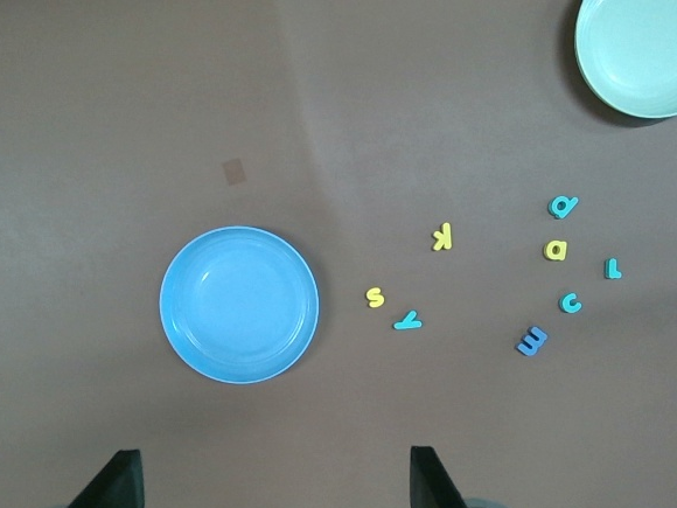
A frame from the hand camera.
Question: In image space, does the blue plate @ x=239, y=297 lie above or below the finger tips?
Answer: Above.

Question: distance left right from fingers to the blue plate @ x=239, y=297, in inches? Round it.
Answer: left 3

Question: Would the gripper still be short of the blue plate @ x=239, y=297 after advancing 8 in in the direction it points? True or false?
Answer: True.

